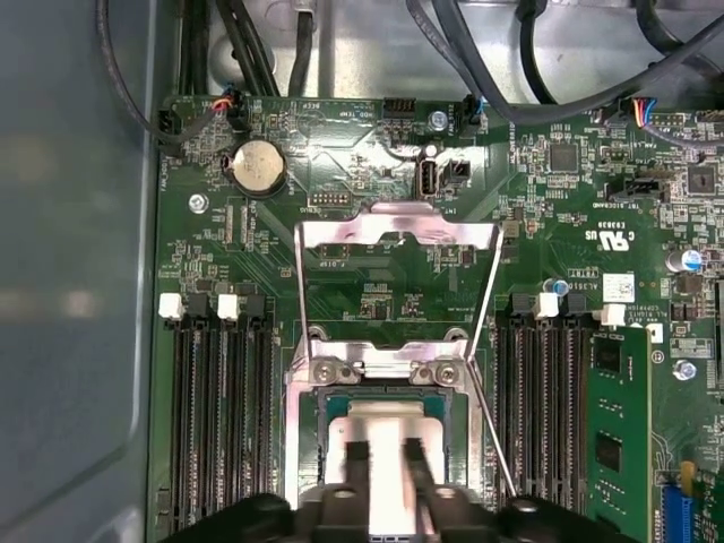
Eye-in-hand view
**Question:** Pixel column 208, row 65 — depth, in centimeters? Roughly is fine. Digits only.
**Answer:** 20

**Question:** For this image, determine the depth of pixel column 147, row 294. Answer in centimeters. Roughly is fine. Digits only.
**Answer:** 17

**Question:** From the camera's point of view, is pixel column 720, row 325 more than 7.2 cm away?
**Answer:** yes

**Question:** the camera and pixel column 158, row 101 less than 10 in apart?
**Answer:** yes

